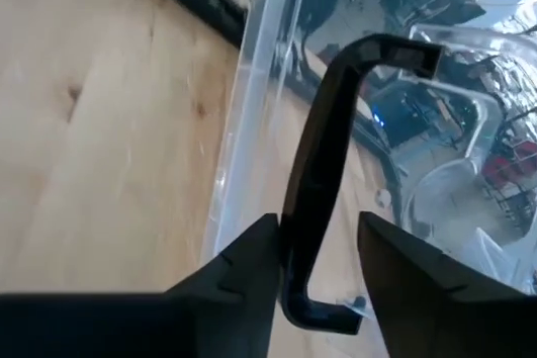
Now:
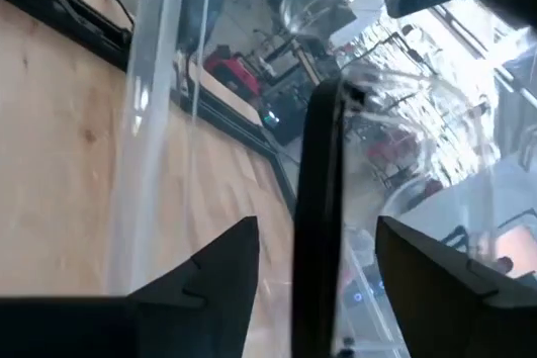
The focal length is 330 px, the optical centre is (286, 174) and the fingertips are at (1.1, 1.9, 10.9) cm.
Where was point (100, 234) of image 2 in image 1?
[200, 217]
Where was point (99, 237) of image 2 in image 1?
[199, 220]
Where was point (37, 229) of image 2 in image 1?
[135, 198]
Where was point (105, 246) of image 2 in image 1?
[201, 228]
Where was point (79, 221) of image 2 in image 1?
[180, 196]
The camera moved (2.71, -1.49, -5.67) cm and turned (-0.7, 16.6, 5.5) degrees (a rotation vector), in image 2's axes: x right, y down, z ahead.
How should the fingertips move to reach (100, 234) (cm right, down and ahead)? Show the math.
Same point in image 1: (200, 217)
Lens distortion: small
Corrected for the turn = (200, 217) rotated by (0.7, -16.6, -5.5) degrees = (92, 232)
Parallax in x = 92 − 100 = -8 px, too small to triangulate
Depth by eye ≈ 29.9 cm
Right of the camera ≈ -17.0 cm
Down from the camera ≈ 5.5 cm
Offset = (right, down, depth) − fingertips = (-17.0, 5.5, 29.9) − (1.1, 1.9, 10.9) = (-18.1, 3.6, 19.0) cm
Between the fingers? no
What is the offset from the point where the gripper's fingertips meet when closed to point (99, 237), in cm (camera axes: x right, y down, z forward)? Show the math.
Same point in image 1: (199, 220)
Lens distortion: small
Corrected for the turn = (199, 220) rotated by (0.7, -16.6, -5.5) degrees = (91, 236)
Parallax in x = 91 − 99 = -8 px, too small to triangulate
Depth by eye ≈ 29.7 cm
Right of the camera ≈ -17.0 cm
Down from the camera ≈ 5.7 cm
Offset = (right, down, depth) − fingertips = (-17.0, 5.7, 29.7) − (1.1, 1.9, 10.9) = (-18.1, 3.8, 18.8) cm
Between the fingers? no
